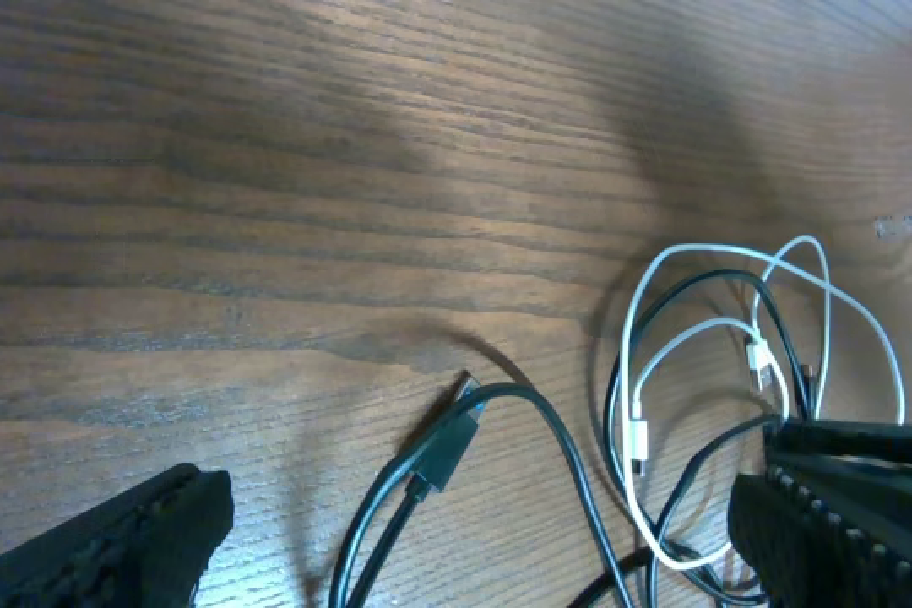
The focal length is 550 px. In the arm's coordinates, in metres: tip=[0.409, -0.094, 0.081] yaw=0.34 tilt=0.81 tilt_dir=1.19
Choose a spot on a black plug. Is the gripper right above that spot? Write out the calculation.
Black plug: at (443, 446)
Spot straight below the gripper: (314, 440)
Offset right in the picture ~ 0.043 m
Offset up in the picture ~ -0.004 m
Picture right, in the arm's axes = (cos(yaw), sin(yaw)) = (cos(0.34), sin(0.34)) = (0.943, 0.333)
Picture up, in the arm's axes = (-sin(yaw), cos(yaw)) = (-0.333, 0.943)
Move = offset right * picture right + offset up * picture up = 0.043 * (0.943, 0.333) + (-0.004) * (-0.333, 0.943) = (0.042, 0.011) m
Goal = tip + move = (0.409, -0.094) + (0.042, 0.011) = (0.451, -0.083) m
Length of the move = sqrt(0.042**2 + 0.011**2) = 0.043 m
Lined up (within 0.02 m)? 0.043 >= 0.02, so no
